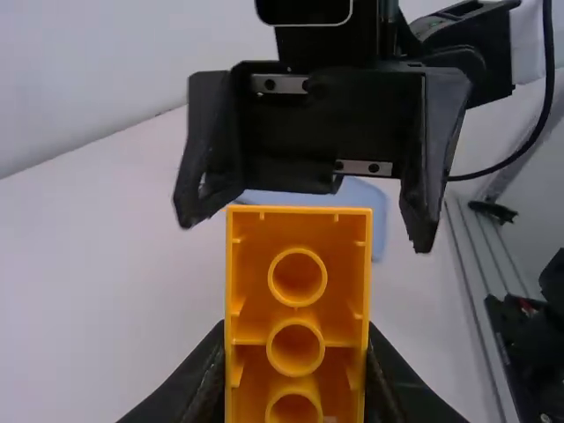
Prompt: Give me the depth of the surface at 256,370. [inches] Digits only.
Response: 3.3

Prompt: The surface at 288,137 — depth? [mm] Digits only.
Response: 185

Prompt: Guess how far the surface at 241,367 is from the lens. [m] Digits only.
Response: 0.083

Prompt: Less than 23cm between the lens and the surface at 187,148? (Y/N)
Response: Y

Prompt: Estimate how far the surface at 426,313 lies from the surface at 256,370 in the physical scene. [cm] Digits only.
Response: 48.8

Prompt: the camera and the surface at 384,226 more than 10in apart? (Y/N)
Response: Y

